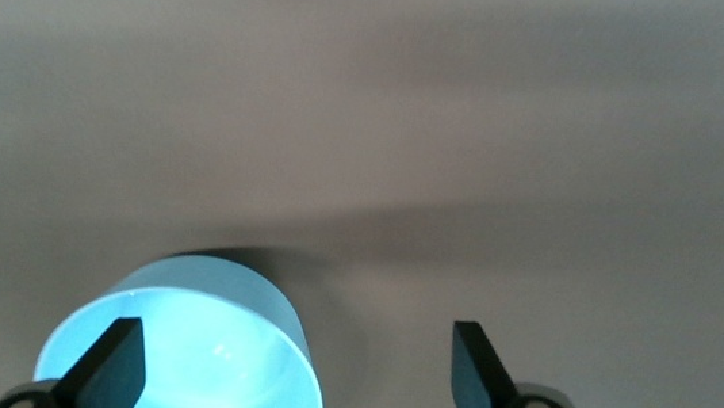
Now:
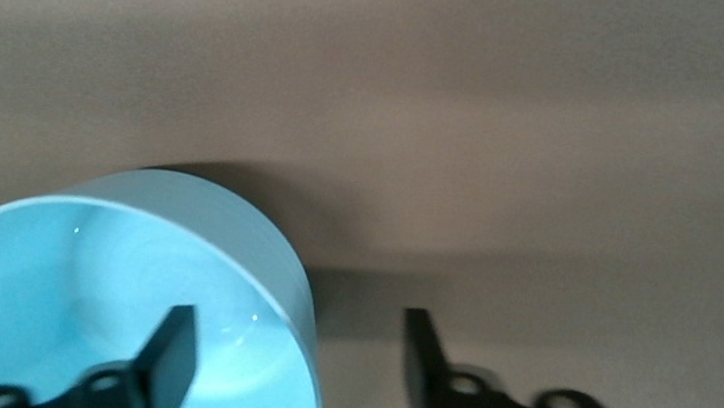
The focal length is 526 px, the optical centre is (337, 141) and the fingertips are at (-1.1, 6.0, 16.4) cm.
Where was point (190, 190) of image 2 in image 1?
[206, 264]
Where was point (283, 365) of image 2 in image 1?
[286, 380]
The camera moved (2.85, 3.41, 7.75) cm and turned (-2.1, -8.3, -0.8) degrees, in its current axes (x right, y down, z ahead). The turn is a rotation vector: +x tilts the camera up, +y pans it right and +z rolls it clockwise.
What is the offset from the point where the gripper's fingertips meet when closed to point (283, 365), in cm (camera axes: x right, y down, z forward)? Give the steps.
Same point in image 1: (286, 380)
Lens distortion: small
Corrected for the turn = (286, 380) rotated by (2.1, 8.3, 0.8) degrees = (359, 356)
Parallax in x = 359 − 283 = 76 px
Pixels from centre = 359 − 337 = 22 px
Depth = (focal length × move right − pixels from centre × move ahead) / parallax = (526 × 2.85 − 22 × 7.75) / 76 = (1499.1 − 170.5) / 76 = 1328.6 / 76 = 17.5 cm
Right of the camera = (x − centre x) × depth / focal length = (283 − 337) × 17.5 / 526 = -1.8 cm
Down from the camera = (y − centre y) × depth / focal length = (365 − 141) × 17.5 / 526 = 7.5 cm
Offset = (right, down, depth) − fingertips = (-1.8, 7.5, 17.5) − (-1.1, 6.0, 16.4) = (-0.7, 1.5, 1.1) cm
Would closing now pinch that exact spot? maybe
